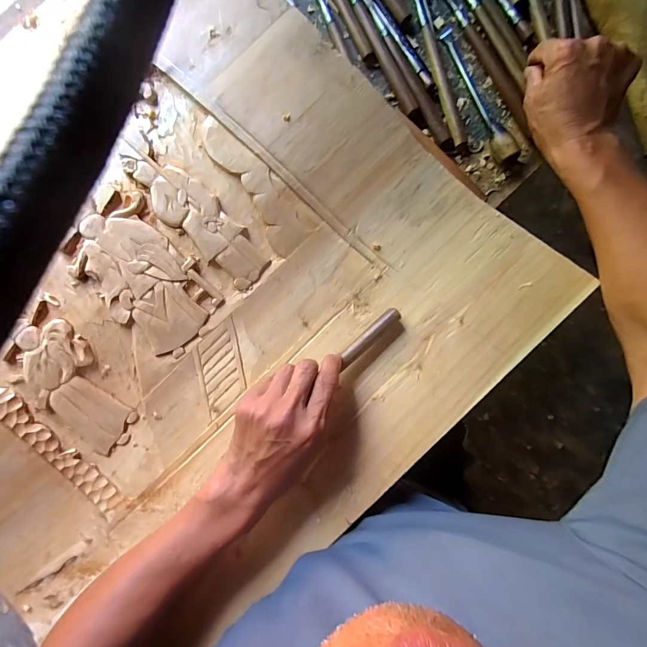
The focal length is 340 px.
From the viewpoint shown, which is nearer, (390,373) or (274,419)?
(274,419)

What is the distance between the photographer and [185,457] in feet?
1.315

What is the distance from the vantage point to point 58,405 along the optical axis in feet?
1.239

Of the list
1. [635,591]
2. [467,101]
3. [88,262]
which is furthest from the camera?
[467,101]

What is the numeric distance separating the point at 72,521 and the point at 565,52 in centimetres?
72.1

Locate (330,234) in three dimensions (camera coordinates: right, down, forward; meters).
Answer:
(0.009, -0.102, 0.397)

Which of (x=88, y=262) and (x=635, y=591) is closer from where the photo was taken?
(x=635, y=591)

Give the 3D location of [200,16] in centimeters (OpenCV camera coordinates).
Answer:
(-12.9, -32.3, 36.3)

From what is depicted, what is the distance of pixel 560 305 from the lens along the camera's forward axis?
368 mm

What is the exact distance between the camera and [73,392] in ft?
1.233

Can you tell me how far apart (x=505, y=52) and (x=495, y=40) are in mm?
20

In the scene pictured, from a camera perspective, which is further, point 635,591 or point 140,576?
point 140,576

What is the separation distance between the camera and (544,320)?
36.7cm

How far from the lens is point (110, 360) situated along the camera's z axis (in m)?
0.386

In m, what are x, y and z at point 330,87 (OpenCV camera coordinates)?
(0.007, -0.253, 0.369)

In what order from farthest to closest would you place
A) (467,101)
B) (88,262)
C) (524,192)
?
(524,192) > (467,101) > (88,262)

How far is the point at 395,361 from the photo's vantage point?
1.268ft

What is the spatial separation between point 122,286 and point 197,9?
30.2cm

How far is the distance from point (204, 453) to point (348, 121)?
16.05 inches

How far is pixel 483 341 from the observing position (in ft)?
1.224

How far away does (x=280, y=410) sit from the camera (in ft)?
1.003

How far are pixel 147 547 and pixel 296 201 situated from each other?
374mm

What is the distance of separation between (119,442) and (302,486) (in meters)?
0.216
